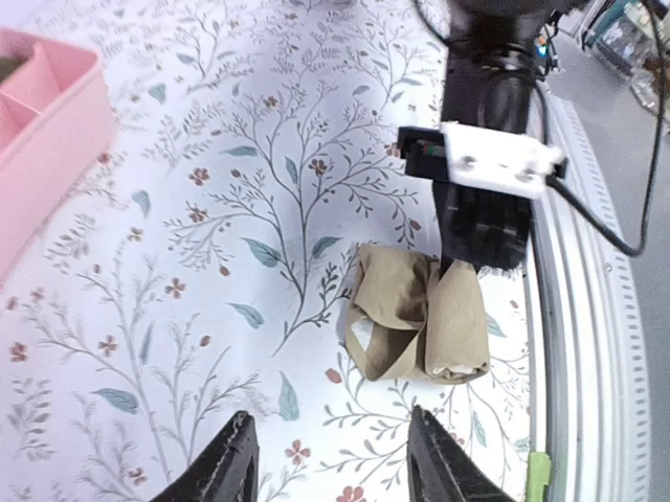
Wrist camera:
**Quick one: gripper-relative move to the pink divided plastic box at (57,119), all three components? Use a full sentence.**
Head 190 mm to the left, 86 mm up and 141 mm forward.

